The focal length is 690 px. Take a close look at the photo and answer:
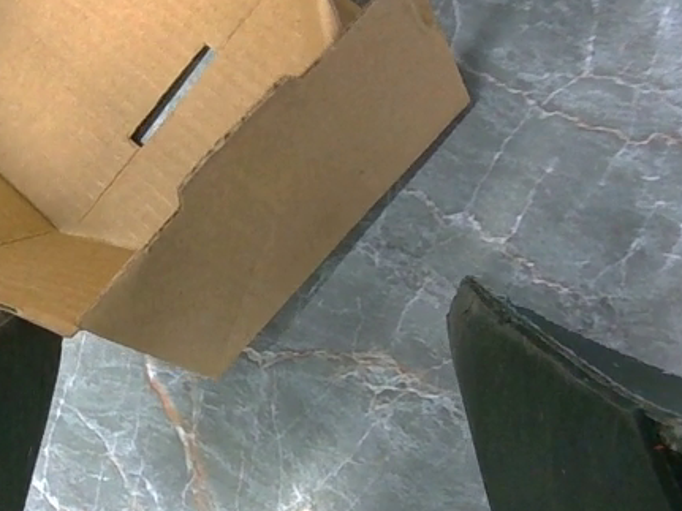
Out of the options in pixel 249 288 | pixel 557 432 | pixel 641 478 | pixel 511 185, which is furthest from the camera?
pixel 511 185

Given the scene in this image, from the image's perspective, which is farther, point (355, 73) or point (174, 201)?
point (174, 201)

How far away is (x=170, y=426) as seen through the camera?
0.568 ft

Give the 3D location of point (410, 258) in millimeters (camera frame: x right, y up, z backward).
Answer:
(16, -1, -165)

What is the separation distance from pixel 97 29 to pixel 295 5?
0.05m

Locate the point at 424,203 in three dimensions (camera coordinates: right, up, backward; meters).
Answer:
(0.019, 0.012, -0.164)

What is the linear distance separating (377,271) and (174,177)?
0.05 metres

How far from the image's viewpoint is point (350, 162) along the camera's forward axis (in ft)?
0.45

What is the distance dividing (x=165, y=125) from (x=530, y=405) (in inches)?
4.15

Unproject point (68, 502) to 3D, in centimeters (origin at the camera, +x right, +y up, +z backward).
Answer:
(-7.2, -6.5, -17.7)

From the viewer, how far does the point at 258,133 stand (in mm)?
112

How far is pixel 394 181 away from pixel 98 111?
0.248 ft

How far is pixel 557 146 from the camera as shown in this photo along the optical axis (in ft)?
0.53

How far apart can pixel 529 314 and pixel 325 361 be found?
60mm

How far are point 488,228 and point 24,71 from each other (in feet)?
0.40

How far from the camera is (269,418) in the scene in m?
0.17

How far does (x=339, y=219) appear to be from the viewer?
14.9 cm

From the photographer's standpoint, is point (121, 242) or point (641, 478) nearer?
point (641, 478)

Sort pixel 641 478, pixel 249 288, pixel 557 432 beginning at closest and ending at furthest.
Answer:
pixel 641 478 → pixel 557 432 → pixel 249 288

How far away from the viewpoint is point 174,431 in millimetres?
173

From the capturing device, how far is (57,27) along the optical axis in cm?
16.5

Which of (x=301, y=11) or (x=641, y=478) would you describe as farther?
(x=301, y=11)

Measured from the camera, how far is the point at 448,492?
0.17 meters
